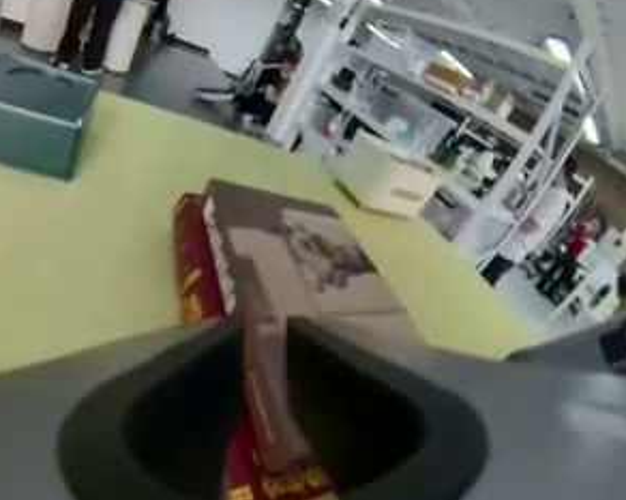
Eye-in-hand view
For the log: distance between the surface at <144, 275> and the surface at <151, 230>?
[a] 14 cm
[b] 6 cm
[b] 6 cm
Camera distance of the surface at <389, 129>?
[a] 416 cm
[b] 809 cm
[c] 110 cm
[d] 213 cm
[d] 213 cm
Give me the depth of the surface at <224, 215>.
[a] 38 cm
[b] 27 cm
[b] 27 cm
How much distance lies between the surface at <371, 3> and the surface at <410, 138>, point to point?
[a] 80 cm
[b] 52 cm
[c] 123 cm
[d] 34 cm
[c] 123 cm
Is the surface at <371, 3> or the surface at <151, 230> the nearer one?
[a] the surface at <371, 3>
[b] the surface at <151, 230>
[b] the surface at <151, 230>
